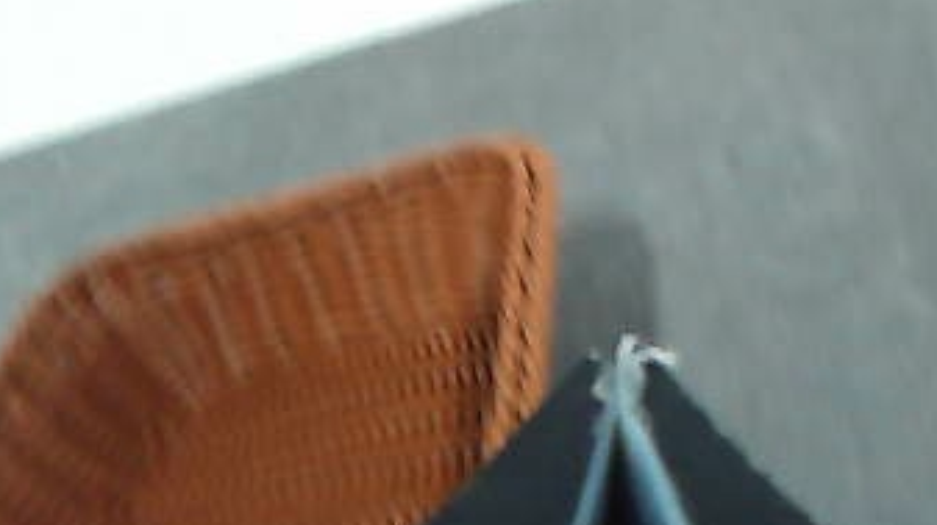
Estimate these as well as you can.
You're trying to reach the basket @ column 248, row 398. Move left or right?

Left.

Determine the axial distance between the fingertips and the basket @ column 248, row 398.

About 27.7 centimetres.

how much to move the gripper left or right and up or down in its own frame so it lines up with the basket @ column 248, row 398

13.8 centimetres left and 18.1 centimetres down.

